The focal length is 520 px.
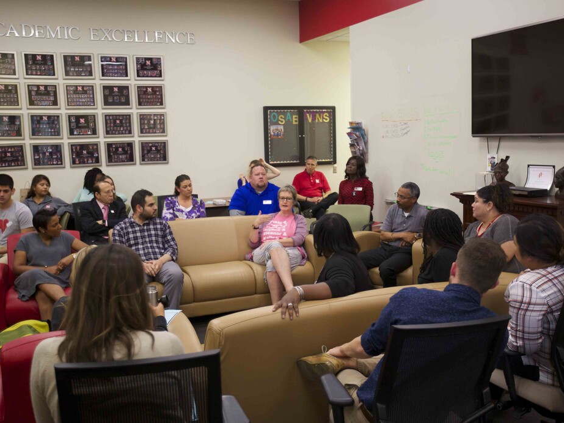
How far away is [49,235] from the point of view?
4.33 m

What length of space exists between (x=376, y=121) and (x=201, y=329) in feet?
11.8

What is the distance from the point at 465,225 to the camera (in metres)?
4.90

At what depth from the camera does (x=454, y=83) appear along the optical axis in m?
5.43

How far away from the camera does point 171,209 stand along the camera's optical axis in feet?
18.5

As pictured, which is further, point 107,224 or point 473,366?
point 107,224

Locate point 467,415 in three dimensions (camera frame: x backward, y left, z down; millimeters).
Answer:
(-1837, -648, 711)

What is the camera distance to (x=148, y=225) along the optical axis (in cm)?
463

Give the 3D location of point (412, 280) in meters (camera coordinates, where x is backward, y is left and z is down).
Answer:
(-4.46, -1.10, 0.58)

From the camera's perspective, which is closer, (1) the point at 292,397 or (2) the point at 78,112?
(1) the point at 292,397

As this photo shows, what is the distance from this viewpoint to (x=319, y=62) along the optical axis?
8.42 meters

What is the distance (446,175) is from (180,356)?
4.75m

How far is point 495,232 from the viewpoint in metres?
3.62

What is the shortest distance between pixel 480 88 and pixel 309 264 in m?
2.36

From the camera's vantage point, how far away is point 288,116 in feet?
27.0

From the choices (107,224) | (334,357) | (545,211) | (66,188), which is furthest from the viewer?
(66,188)

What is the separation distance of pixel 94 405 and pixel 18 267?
10.8 ft

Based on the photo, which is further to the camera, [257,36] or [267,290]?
[257,36]

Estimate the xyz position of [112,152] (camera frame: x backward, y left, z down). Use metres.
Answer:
(-7.19, 2.35, -0.81)

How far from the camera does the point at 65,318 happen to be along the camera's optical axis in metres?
1.62

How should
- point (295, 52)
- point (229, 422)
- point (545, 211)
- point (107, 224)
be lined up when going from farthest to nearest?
point (295, 52) > point (107, 224) > point (545, 211) > point (229, 422)

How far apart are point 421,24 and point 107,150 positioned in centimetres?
435

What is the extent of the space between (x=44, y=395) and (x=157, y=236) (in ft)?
10.3
